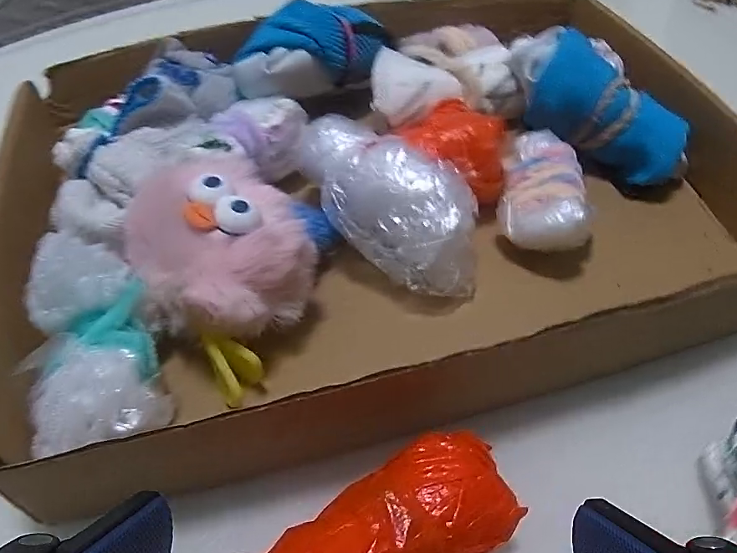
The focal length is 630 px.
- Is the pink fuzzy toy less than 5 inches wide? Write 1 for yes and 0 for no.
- 1
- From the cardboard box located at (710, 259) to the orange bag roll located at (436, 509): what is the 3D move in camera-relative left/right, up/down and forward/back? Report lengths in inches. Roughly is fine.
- Left by 5 inches / down by 3 inches / back by 3 inches.
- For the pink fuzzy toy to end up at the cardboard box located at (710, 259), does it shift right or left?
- Right.
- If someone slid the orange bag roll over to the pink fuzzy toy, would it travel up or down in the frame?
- Up.
